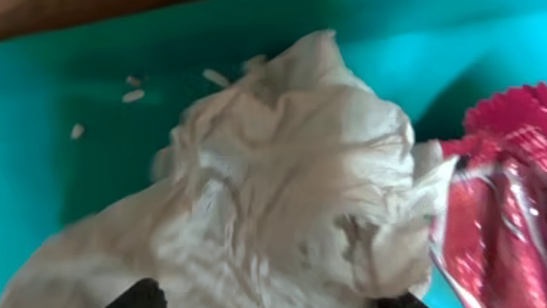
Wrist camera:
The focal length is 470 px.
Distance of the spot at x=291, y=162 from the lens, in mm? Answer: Looks like 90 mm.
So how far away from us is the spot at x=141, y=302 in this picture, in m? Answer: About 0.082 m.
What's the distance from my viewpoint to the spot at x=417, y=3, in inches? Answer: 3.7 in.
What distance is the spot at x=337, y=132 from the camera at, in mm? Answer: Close to 87 mm.
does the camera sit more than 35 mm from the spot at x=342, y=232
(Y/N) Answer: Y
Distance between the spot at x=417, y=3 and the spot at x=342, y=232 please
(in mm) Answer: Just about 49 mm.
